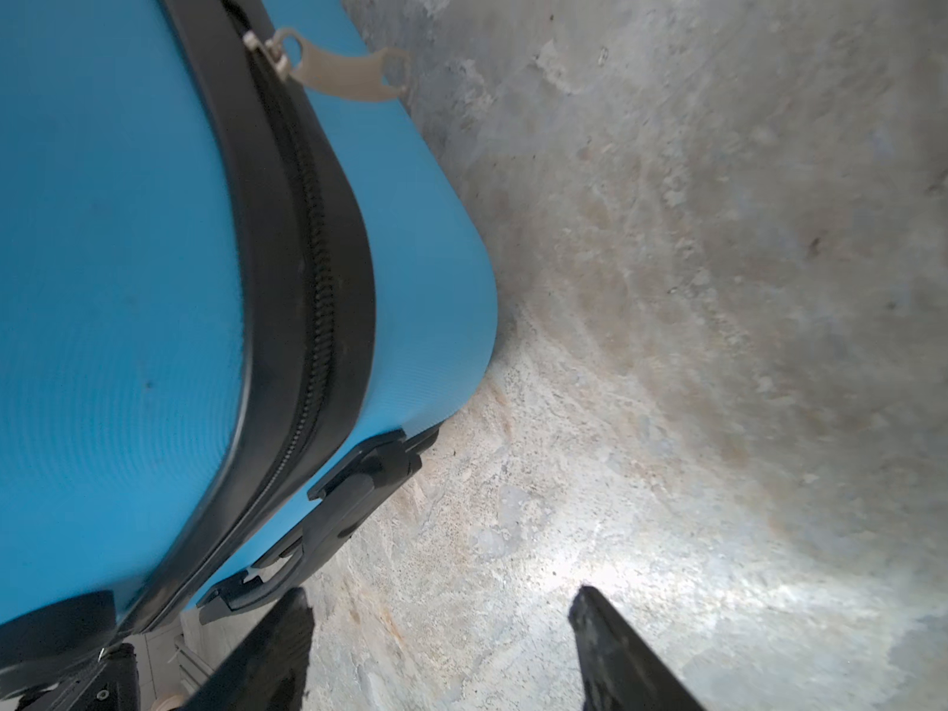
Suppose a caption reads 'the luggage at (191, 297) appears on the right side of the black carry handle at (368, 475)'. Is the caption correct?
no

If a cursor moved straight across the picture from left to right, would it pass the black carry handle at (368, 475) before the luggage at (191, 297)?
no

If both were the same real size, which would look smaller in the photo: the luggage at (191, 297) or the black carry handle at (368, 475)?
the black carry handle

